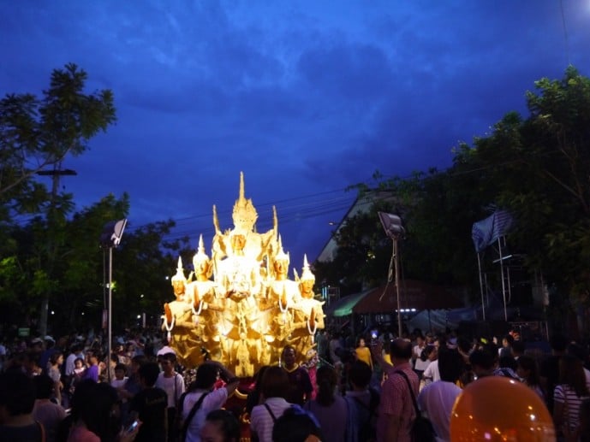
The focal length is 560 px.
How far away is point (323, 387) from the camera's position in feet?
16.2

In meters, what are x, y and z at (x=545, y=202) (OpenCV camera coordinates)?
(7.20, -0.54, 15.99)

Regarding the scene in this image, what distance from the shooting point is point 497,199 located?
17.2 meters

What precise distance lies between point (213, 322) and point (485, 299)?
1504cm

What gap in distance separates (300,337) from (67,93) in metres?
9.55

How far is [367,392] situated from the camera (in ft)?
17.5

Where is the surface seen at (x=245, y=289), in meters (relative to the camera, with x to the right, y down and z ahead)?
(-0.94, 1.30, 10.50)

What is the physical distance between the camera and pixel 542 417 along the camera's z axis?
6.25 ft

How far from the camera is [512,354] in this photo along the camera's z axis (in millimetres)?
8294

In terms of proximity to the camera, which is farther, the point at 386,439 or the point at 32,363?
the point at 32,363

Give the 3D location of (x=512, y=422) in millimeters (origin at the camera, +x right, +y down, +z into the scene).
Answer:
(735, 683, 1876)

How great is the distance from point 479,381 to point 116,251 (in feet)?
104

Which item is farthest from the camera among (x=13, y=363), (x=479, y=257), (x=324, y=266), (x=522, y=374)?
(x=324, y=266)

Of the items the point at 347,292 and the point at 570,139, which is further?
the point at 347,292

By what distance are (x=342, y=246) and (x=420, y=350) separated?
2633 cm

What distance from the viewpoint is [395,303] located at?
23.0 meters

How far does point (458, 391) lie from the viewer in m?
4.66

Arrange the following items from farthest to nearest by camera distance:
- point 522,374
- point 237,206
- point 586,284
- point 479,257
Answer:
point 479,257
point 586,284
point 237,206
point 522,374

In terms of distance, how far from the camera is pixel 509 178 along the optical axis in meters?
17.3

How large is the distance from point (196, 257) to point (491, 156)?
10.5m

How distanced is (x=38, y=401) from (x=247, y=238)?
22.2 feet

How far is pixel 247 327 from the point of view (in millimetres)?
10305

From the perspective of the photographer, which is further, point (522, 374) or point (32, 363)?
point (32, 363)
